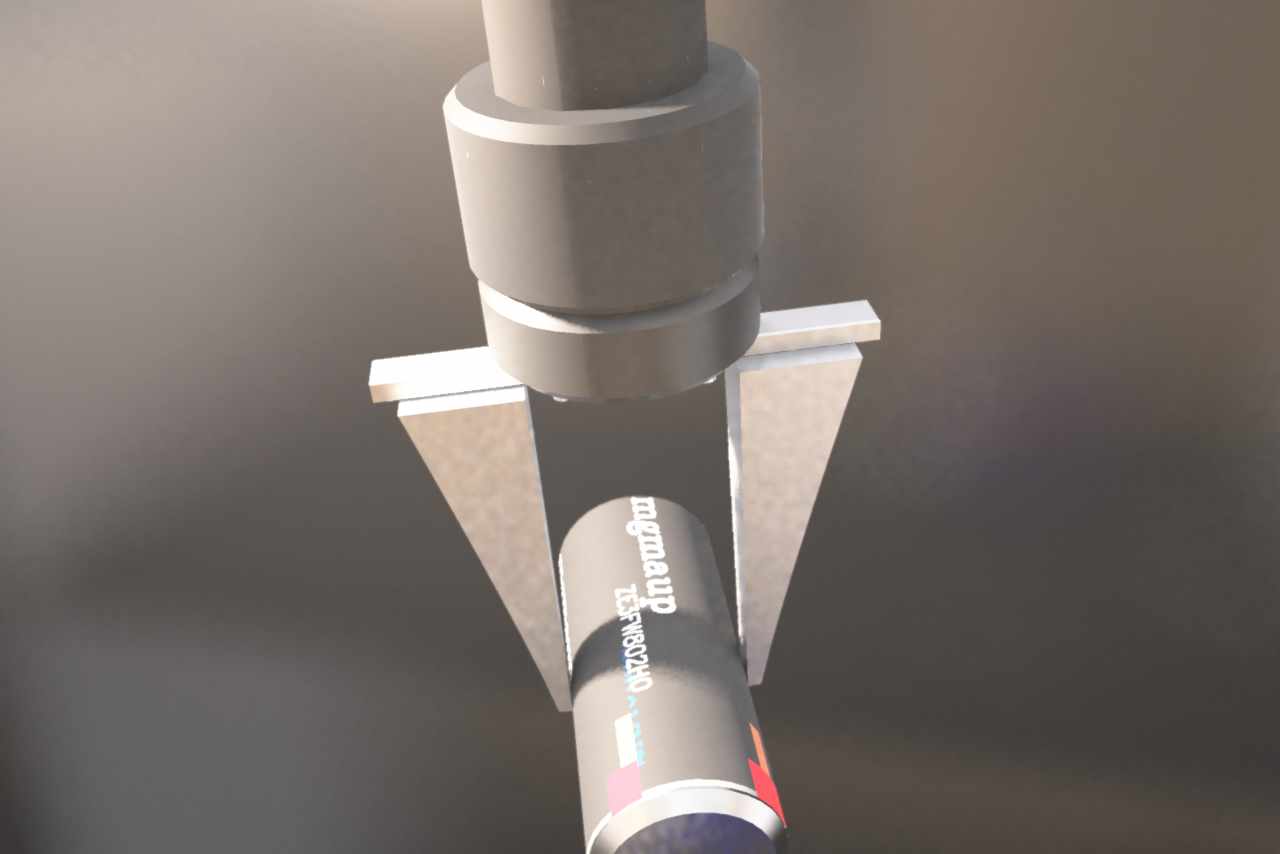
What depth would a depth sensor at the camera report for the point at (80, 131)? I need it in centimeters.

57.0 centimetres

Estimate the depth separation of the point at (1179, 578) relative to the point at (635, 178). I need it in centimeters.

30.2 centimetres

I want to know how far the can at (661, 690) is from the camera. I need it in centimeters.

33.2 centimetres

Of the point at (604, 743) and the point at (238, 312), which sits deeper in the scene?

the point at (238, 312)

